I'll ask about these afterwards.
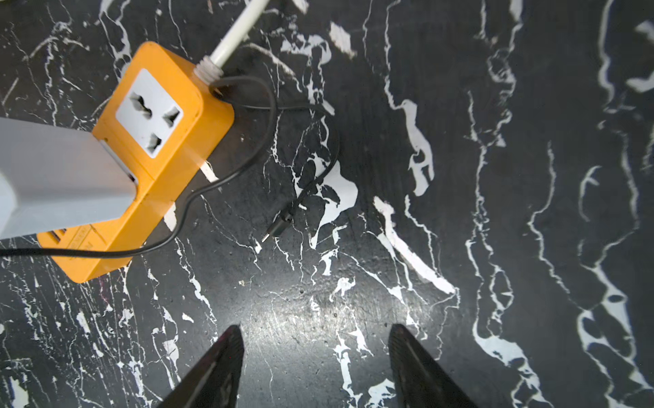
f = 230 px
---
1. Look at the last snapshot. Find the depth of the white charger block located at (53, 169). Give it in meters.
0.107 meters
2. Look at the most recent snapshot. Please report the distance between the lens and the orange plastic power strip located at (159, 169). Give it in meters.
0.138 meters
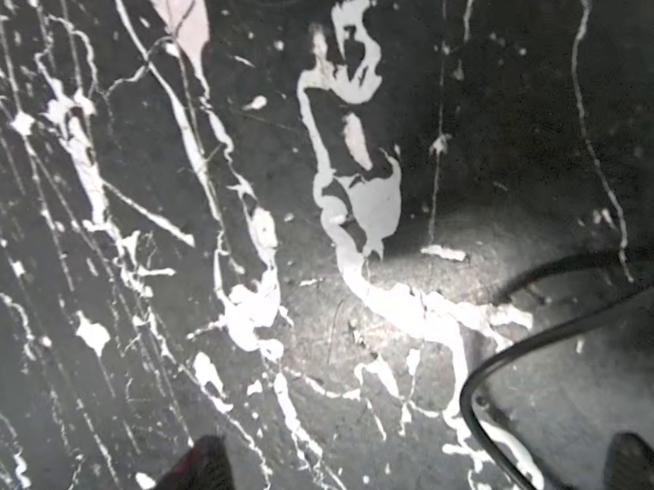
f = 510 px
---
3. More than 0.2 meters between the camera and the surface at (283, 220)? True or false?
false
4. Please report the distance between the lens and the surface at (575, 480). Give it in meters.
0.125 meters
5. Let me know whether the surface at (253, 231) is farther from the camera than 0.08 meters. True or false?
true
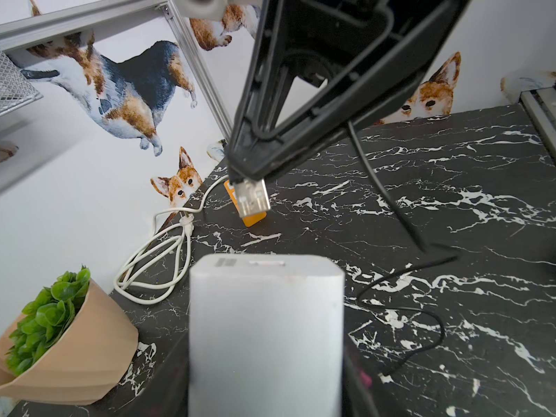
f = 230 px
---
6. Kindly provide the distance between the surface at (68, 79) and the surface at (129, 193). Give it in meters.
0.239 meters
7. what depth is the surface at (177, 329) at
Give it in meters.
0.357 meters
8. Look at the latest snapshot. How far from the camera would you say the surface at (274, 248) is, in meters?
0.404 meters
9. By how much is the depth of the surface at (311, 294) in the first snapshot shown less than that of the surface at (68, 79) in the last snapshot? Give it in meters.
0.278 meters
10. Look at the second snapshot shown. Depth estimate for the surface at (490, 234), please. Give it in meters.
0.110 meters
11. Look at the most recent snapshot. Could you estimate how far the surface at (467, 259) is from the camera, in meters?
0.290 meters
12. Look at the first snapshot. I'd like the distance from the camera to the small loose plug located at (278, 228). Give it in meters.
0.157 meters
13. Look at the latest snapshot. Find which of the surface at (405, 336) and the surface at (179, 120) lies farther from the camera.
the surface at (179, 120)
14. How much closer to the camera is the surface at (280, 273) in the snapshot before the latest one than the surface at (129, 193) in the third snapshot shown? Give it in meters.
0.402 meters
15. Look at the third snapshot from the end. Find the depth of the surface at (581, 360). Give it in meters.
0.137 meters
